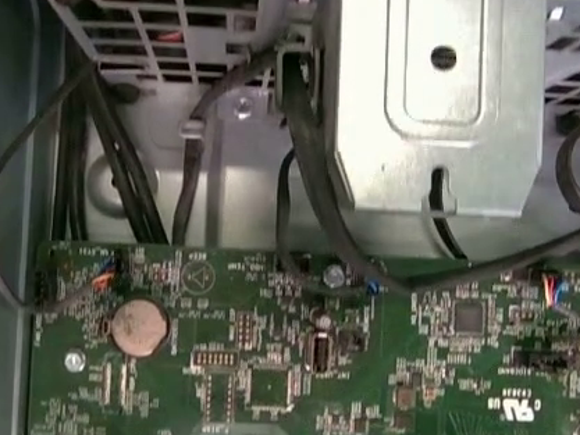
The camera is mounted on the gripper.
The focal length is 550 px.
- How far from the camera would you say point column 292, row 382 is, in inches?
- It's about 8.0 inches away.
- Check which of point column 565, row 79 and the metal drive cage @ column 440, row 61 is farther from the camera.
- It's point column 565, row 79.
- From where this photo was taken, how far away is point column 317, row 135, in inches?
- About 5.4 inches from the camera.
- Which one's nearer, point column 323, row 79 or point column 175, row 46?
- Should be point column 323, row 79.
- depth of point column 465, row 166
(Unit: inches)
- It's 5.1 inches away.
